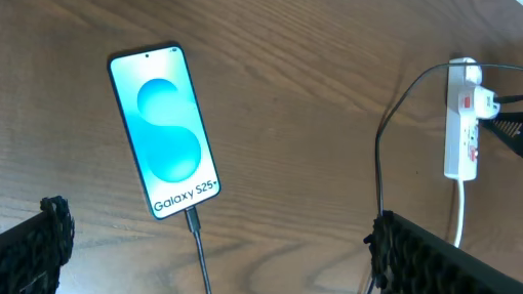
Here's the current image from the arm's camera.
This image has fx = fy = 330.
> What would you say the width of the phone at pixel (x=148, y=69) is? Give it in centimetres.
Around 7.3 centimetres.
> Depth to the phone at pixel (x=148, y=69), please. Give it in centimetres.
Around 31.1 centimetres.
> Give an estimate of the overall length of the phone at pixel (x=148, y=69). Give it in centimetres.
Around 15.9 centimetres.
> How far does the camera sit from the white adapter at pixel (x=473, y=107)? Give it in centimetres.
Around 51.1 centimetres.
